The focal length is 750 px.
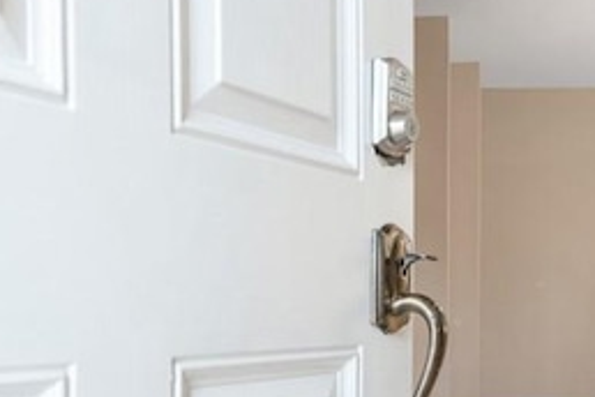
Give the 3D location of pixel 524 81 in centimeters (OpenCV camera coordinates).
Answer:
(183, -91, 663)

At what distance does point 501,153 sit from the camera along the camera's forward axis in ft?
22.2

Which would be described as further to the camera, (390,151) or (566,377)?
(566,377)

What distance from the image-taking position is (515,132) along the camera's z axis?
679 cm

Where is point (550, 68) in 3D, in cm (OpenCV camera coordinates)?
(192, -97, 629)

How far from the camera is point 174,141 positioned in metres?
0.49

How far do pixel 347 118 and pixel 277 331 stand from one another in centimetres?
21

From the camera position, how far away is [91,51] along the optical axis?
1.45 feet

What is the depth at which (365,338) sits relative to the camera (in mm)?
663

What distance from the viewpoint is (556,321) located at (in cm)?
662

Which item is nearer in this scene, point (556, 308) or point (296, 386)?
point (296, 386)

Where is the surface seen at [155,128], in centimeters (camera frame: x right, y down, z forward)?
(-9, -4, 48)

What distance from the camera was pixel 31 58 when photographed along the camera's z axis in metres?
0.41

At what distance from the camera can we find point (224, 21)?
0.54 m

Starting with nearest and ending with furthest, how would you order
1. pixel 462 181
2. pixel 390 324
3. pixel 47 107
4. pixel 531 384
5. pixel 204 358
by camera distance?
pixel 47 107 → pixel 204 358 → pixel 390 324 → pixel 462 181 → pixel 531 384

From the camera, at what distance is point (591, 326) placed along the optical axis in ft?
21.7

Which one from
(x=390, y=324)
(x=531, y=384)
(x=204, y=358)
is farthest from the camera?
(x=531, y=384)

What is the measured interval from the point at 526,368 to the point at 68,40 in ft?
21.8

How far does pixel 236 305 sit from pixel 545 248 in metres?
6.54

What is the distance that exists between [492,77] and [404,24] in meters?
5.94

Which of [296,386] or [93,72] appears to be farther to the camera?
[296,386]

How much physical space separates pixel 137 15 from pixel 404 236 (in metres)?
0.35

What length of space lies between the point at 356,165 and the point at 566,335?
645cm
